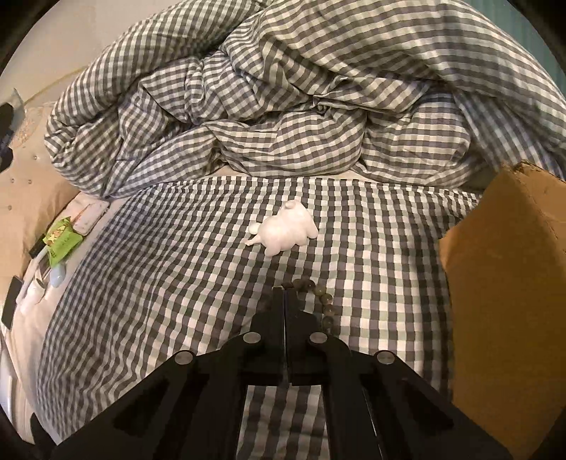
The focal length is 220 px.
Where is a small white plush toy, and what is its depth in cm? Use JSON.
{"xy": [292, 227], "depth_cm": 23.7}
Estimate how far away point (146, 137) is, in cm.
34.6
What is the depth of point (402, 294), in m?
0.198
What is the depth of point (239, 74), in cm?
27.0
